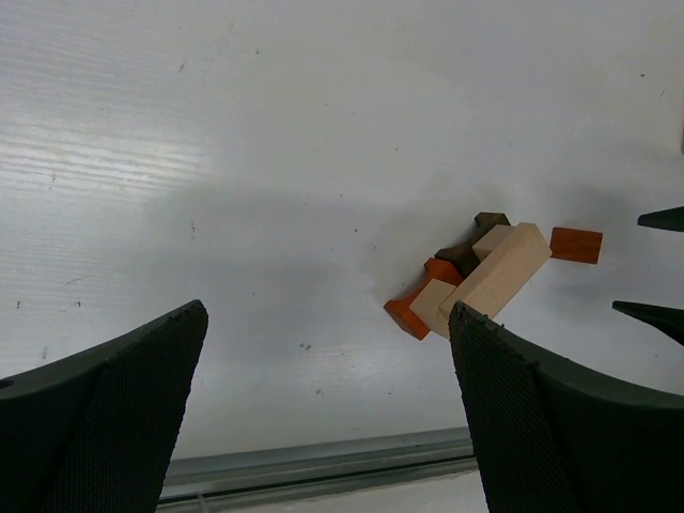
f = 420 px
Need depth of the pale tan bar at <498, 274> from the camera. Answer in inches.
Maybe 11.2 inches.
Looking at this photo, what's the depth of the point at <486, 224> in inches?
Roughly 13.5 inches from the viewpoint.
Report the depth value at the point at <206, 271>. Answer in inches.
Around 11.4 inches.
distance from the pale tan bar at <498, 274> to the point at <171, 58> in inches?
Around 10.0 inches, point to point.
Please determine how far apart the point at <638, 402> and the point at <486, 224> are. Answer in inches.
About 11.6 inches apart.
